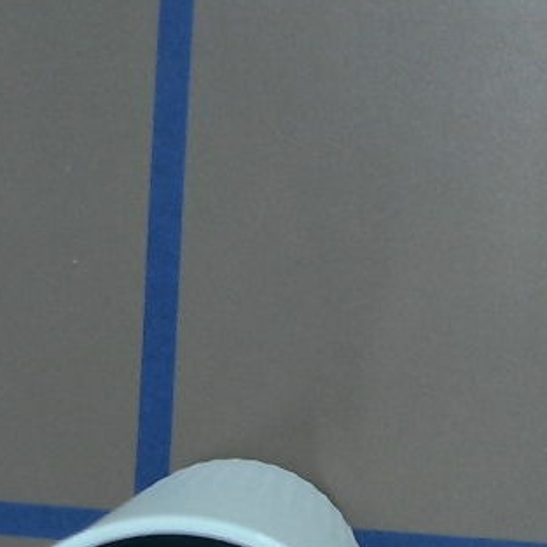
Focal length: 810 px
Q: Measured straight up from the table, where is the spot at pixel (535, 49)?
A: Its height is 0 millimetres.
